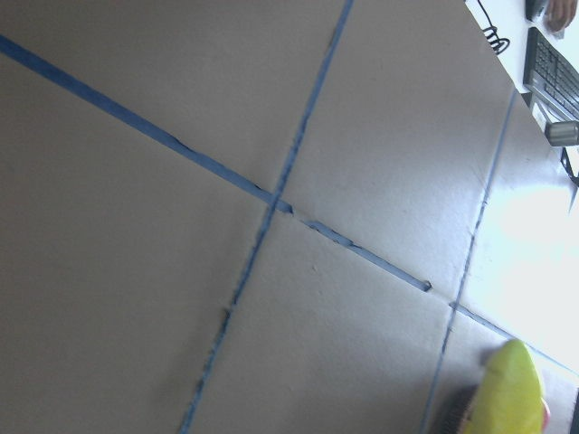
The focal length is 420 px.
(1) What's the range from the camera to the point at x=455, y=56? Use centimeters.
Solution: It's 59.7 centimeters away.
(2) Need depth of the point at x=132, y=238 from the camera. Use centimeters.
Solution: Approximately 31.0 centimeters.
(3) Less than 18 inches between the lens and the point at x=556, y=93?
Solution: no
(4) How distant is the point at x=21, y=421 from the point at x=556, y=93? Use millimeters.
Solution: That's roughly 1292 millimeters.
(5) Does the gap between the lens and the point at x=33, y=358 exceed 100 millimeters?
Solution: yes
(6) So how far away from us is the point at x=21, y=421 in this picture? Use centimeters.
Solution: Close to 26.9 centimeters.
